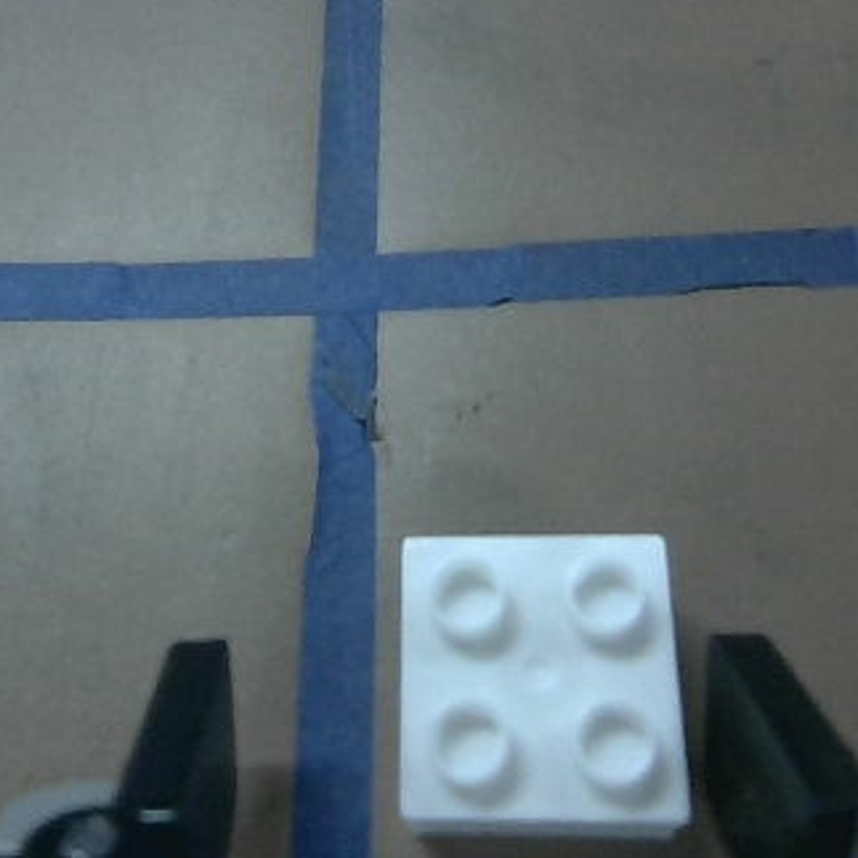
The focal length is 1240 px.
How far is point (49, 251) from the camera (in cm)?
20.2
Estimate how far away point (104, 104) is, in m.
0.215
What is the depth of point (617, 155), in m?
0.197
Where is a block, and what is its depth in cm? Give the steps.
Position in the image: (537, 641)
Edge pixels: (545, 537), (545, 832)
Size in the image = 832 - 537 = 295 px
Real size: about 3.2 cm
Distance = focal length * real size / size in the image = 1240 * 3.2 / 295 = 13.5 cm
